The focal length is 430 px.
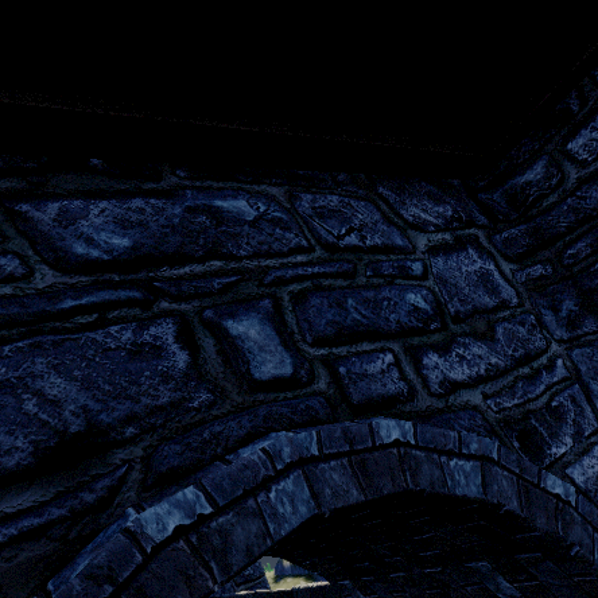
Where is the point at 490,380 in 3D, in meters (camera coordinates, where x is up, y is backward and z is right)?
(-0.45, -2.37, 1.05)

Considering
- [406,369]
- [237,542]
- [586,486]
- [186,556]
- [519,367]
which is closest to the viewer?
[186,556]

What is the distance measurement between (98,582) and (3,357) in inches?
28.9

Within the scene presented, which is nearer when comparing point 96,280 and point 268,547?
point 268,547

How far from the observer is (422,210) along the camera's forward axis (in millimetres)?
3076

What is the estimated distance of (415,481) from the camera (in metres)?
1.62

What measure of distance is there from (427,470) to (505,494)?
0.42 metres

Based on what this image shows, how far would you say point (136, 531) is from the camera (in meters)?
1.09

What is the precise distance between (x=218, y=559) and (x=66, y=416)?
2.07 ft

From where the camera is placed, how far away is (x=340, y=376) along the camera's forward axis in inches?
73.8

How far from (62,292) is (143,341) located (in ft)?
1.06

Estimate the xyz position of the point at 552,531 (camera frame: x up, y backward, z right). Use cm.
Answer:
(-101, -181, 110)

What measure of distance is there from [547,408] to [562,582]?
2.93ft

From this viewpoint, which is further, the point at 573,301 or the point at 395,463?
the point at 573,301

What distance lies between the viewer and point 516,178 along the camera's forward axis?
3618mm

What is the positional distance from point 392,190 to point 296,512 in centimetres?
230

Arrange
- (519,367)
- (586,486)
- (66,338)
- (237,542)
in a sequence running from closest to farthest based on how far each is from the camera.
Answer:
(237,542) → (66,338) → (586,486) → (519,367)

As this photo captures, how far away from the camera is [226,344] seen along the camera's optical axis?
1697mm

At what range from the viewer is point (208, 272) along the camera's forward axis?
1.87m

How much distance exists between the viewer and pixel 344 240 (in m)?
2.46

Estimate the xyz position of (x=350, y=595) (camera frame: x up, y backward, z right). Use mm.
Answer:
(-2354, -3191, 412)

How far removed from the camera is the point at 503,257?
3252 mm

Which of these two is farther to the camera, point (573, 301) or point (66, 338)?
point (573, 301)
